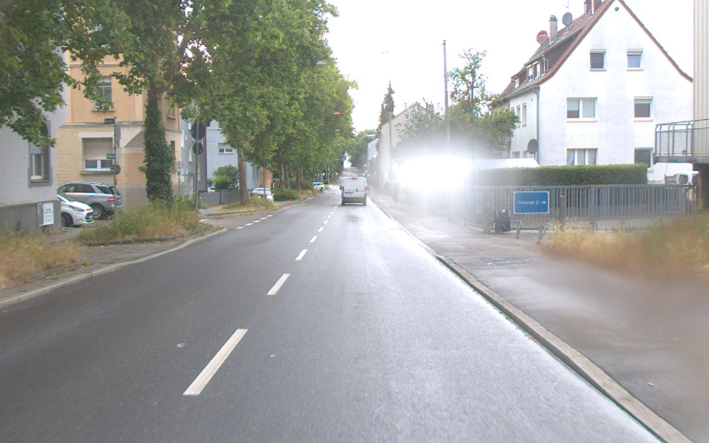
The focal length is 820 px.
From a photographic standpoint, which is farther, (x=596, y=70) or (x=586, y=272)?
(x=596, y=70)

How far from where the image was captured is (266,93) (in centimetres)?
4376

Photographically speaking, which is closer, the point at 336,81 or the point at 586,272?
the point at 586,272

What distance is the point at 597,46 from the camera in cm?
4714

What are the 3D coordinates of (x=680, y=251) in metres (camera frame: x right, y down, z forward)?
(4.74, 0.42, 11.74)

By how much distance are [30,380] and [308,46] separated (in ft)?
145

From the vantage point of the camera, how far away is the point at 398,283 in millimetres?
13944

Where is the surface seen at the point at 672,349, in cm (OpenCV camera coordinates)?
(292, 112, 743)

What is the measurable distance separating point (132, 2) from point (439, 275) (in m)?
12.4

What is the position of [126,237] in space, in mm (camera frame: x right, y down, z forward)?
(-6555, 425, 23684)

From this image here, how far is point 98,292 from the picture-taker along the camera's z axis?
40.6 ft

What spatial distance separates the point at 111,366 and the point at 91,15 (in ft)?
46.7

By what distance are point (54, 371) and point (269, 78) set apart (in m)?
40.6

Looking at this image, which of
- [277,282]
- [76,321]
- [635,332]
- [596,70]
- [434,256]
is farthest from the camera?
[596,70]

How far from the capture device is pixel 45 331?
9.08 m

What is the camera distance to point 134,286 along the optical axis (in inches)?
513

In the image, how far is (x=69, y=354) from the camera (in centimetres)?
778

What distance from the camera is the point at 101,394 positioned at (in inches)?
252

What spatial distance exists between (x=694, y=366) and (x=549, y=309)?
336cm

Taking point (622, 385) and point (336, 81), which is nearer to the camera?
point (622, 385)

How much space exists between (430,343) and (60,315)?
4.79 meters

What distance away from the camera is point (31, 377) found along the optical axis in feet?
22.5

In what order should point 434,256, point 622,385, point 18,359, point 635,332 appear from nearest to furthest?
point 622,385 → point 18,359 → point 635,332 → point 434,256
